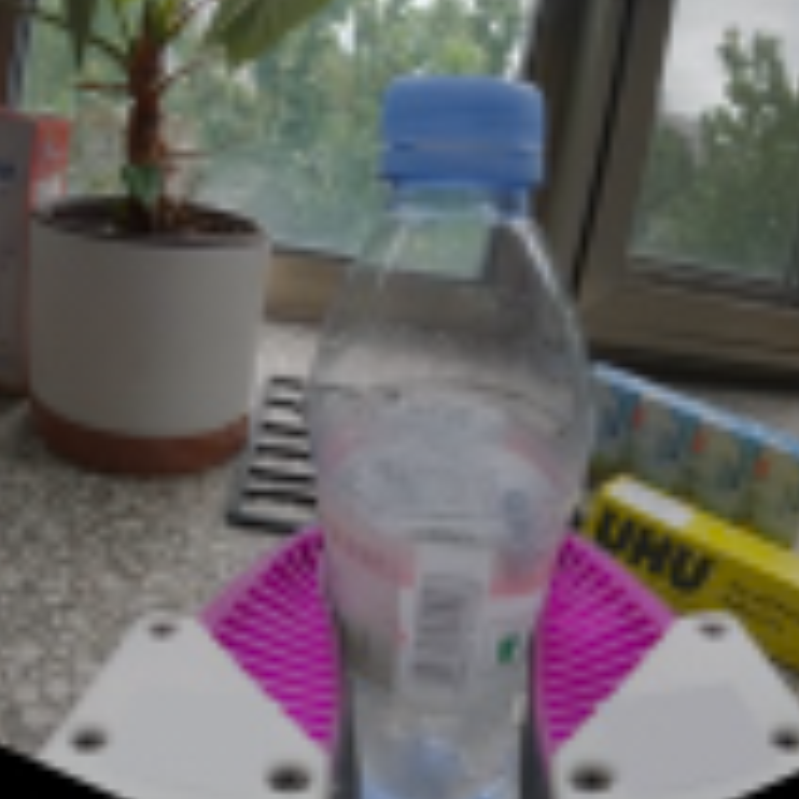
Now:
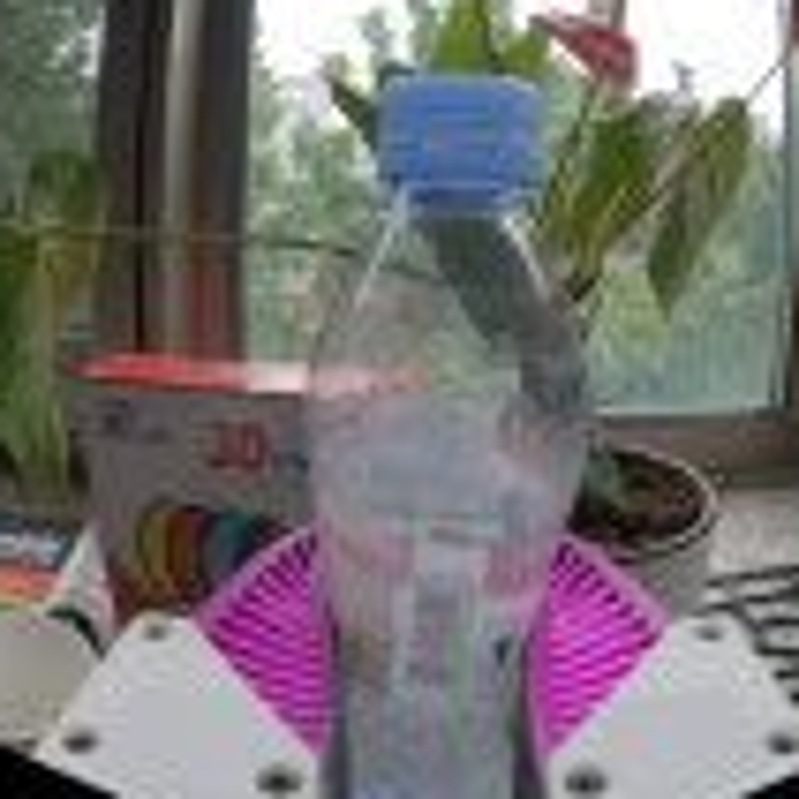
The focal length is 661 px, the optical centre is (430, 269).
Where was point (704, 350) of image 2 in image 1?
hidden
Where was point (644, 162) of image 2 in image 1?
out of view
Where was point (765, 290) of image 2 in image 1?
hidden
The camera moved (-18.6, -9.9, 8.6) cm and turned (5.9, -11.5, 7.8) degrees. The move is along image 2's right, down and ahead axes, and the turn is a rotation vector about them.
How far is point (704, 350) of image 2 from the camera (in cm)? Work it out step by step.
Same point in image 1: hidden, so can't triangulate
Depth ≈ 71.2 cm
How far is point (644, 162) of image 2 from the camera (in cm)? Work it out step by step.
Same point in image 1: out of view, so can't triangulate
Depth ≈ 39.6 cm
